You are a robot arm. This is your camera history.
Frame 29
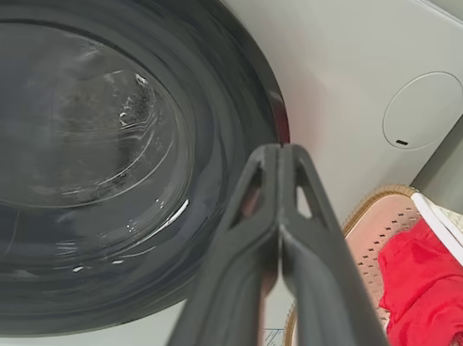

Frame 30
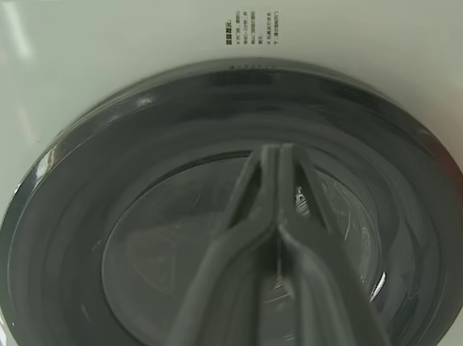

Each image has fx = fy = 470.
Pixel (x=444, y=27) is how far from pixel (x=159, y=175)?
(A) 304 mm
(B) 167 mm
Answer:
A
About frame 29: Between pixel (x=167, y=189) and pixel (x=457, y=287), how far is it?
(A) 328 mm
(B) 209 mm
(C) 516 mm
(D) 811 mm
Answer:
A
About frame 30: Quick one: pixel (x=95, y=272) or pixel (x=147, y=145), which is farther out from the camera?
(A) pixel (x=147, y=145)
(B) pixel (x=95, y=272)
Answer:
B
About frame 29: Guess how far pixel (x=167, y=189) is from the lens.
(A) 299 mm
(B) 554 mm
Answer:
B
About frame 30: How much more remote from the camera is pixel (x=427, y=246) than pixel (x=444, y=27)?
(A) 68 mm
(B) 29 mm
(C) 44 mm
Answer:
A
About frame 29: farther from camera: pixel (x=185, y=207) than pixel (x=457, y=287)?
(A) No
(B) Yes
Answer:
B
